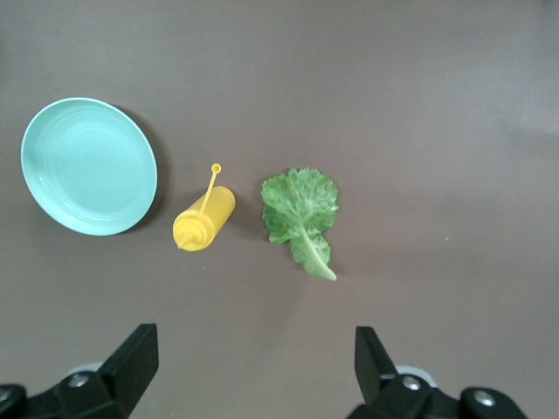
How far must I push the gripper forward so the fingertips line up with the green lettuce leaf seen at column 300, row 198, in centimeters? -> Along the tool axis, the green lettuce leaf seen at column 300, row 198 sits beyond the tool tip by 33.2 cm.
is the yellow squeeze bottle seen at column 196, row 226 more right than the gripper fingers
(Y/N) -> N
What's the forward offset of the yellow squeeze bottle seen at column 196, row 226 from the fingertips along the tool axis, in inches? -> In the gripper's forward direction, the gap from the tips to the yellow squeeze bottle seen at column 196, row 226 measures 8.1 in.
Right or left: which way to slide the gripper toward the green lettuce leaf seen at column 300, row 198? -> To center on the green lettuce leaf seen at column 300, row 198, the arm must translate right.
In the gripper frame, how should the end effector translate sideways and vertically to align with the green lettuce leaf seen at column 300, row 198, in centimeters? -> The sideways and vertical offset from the gripper's axis to the green lettuce leaf seen at column 300, row 198 is 4.0 cm to the right and 3.9 cm up.
